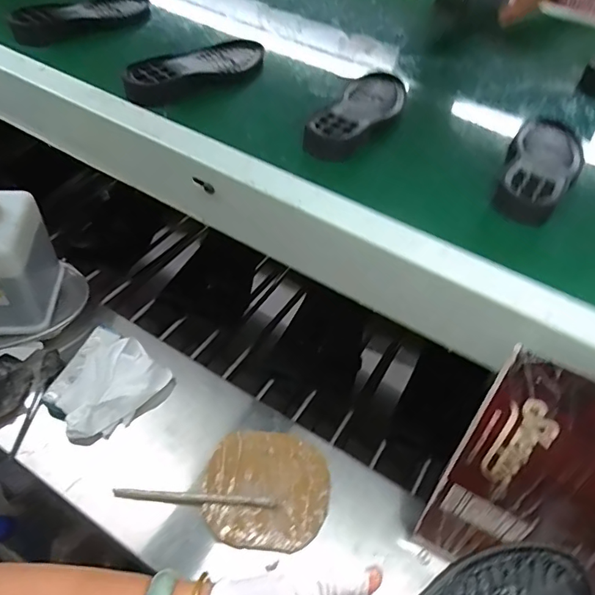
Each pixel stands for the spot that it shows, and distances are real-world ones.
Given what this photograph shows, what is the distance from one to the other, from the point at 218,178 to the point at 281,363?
1.191ft

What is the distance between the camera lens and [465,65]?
73.6 centimetres

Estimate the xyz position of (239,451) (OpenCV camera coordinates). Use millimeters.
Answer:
(-76, 201, 624)

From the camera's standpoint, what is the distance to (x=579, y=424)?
0.384m

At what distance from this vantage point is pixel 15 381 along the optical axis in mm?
650

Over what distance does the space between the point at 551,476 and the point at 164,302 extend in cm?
61.0

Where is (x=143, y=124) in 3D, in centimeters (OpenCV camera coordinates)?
(-17.2, -19.4, 53.6)

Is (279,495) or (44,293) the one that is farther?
(44,293)

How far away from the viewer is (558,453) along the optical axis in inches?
16.04

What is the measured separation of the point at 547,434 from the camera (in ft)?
1.331

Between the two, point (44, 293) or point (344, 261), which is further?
point (44, 293)

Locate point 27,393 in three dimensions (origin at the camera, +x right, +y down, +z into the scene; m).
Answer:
(-0.367, 0.131, 0.653)

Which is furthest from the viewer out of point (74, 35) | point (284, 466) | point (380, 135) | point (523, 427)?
point (74, 35)

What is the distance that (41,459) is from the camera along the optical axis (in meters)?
0.609

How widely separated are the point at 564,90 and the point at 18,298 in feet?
2.799

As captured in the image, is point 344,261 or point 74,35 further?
point 74,35

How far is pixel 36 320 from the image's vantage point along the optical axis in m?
0.704

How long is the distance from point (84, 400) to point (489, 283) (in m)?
0.527

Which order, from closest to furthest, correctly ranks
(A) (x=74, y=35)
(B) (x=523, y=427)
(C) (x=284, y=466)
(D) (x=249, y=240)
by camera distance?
1. (B) (x=523, y=427)
2. (D) (x=249, y=240)
3. (C) (x=284, y=466)
4. (A) (x=74, y=35)

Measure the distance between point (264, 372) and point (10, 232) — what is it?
1.337 ft

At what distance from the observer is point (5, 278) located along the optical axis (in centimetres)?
64.0

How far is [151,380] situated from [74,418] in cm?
10.6

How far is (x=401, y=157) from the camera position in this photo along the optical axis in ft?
1.846
